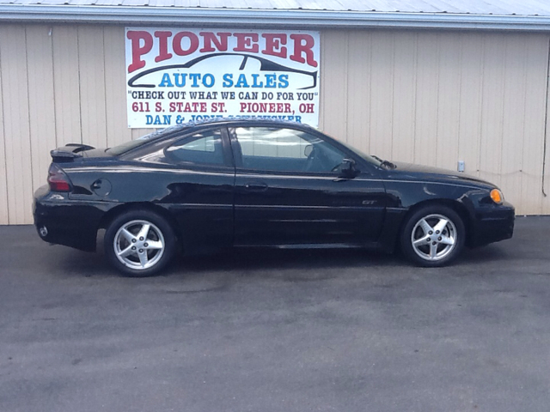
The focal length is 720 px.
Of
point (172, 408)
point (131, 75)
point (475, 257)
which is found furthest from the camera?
point (131, 75)

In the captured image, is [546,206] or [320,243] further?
[546,206]

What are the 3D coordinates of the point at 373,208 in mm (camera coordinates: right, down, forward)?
(964, 21, 7098)

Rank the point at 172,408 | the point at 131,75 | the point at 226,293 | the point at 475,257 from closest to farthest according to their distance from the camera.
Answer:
the point at 172,408
the point at 226,293
the point at 475,257
the point at 131,75

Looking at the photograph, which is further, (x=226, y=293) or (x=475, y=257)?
(x=475, y=257)

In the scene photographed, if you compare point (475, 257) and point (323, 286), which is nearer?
point (323, 286)

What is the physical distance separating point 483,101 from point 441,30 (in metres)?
1.16

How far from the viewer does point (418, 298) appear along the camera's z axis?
20.6 ft

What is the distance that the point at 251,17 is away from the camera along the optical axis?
902cm

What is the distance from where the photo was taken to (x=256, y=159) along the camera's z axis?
706cm

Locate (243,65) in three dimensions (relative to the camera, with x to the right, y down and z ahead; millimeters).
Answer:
(-409, -1830, 9438)

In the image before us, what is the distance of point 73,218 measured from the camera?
265 inches

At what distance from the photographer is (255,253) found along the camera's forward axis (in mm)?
7984

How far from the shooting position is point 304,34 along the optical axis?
9523 millimetres

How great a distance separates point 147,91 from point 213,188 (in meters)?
3.01

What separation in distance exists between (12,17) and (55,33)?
0.57m

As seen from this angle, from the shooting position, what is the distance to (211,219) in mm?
6891

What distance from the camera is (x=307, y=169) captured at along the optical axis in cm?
713

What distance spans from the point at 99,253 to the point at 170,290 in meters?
1.81

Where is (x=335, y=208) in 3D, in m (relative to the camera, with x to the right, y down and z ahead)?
(0.59, 0.02, 7.04)

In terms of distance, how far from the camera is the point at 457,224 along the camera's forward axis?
23.8 feet

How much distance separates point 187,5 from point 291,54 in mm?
1480

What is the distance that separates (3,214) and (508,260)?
6.26 metres
